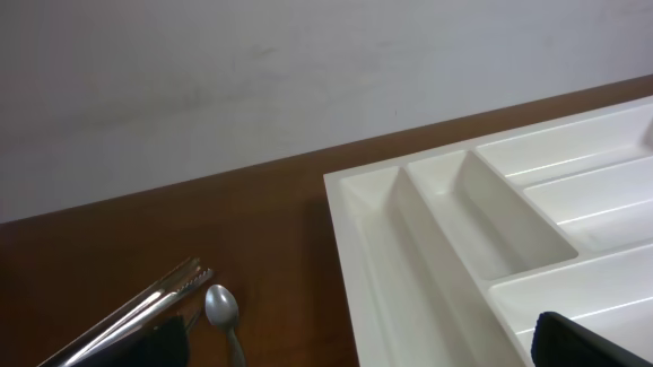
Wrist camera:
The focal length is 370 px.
Estimate how much forward motion is left before the fingertips draw even with the spoon located at (221, 308).

The spoon located at (221, 308): 17.7 cm.

sideways offset the spoon located at (221, 308) vs gripper

Just about 12.3 cm to the left.

